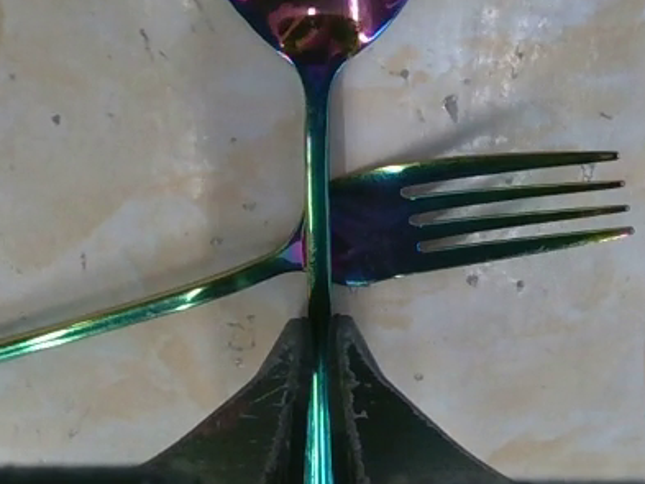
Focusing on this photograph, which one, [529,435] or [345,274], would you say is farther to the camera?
[529,435]

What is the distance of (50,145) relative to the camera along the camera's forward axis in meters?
0.135

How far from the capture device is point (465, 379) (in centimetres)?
15.7

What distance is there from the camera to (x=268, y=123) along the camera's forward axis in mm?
133

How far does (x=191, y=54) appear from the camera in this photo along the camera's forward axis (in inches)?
5.05

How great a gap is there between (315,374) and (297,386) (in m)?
0.010

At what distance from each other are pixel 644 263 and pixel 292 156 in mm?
76

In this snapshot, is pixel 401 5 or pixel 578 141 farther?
pixel 578 141

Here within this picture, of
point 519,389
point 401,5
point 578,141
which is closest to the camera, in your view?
point 401,5

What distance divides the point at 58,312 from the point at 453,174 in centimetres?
8.6

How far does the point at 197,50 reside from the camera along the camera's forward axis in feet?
0.420

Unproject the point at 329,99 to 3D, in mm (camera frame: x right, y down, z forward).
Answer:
(1, -25, 124)

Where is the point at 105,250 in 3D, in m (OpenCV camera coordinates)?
(-0.043, 0.002, 0.143)

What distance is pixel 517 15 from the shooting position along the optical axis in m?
0.126

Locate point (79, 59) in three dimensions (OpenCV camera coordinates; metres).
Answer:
(-0.044, -0.033, 0.128)

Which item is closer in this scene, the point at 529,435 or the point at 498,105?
the point at 498,105

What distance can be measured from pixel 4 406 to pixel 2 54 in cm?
7.7

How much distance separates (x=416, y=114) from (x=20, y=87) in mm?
73

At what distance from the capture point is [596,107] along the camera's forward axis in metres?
0.133

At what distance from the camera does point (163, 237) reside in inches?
5.61

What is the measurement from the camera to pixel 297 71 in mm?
119

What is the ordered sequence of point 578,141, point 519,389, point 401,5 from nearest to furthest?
1. point 401,5
2. point 578,141
3. point 519,389

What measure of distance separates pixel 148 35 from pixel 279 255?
49mm
